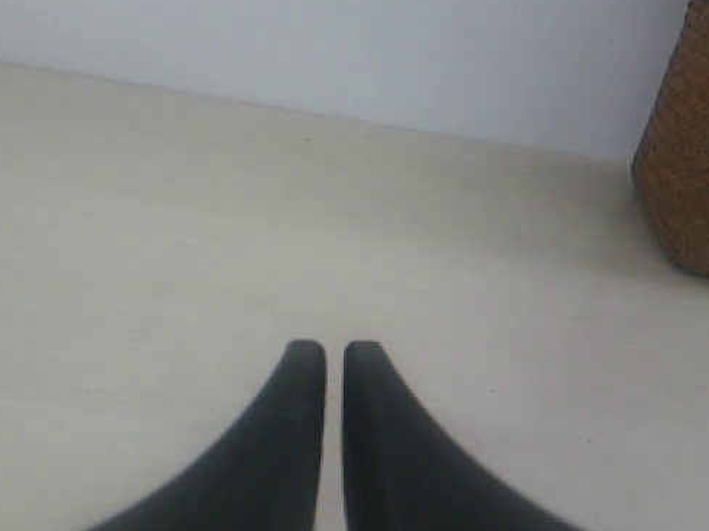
Given pixel [563, 145] and pixel [324, 329], the farther one from the lens is pixel [563, 145].
The z-distance from the camera to pixel [610, 267] is 0.521 metres.
distance from pixel [247, 13] to pixel [15, 348] is roughly 0.381 metres
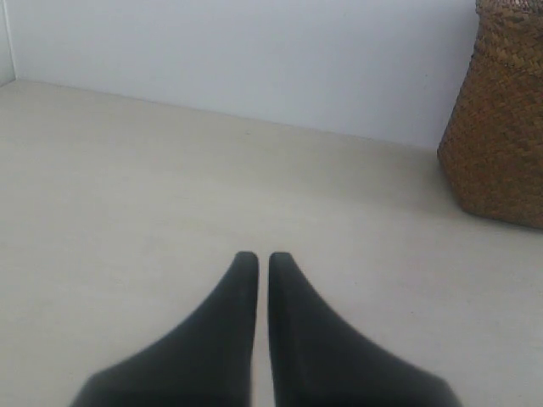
Given pixel [251, 270] and pixel [180, 267], the farther one from the lens is pixel [180, 267].
The z-distance from the camera to pixel [536, 322] is 0.382 metres.
distance from pixel [48, 394] to pixel [41, 387] is roughly 0.008 metres
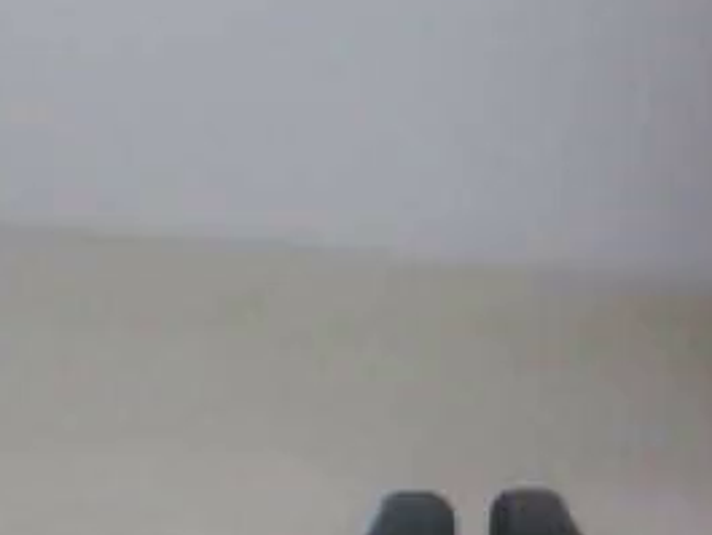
Given pixel [323, 6] and pixel [280, 396], the farther one from the lens is pixel [323, 6].
The z-distance from the camera to pixel [321, 361] is 0.584 metres.
distance from pixel [103, 81] to pixel [425, 361] is roughly 0.227 metres
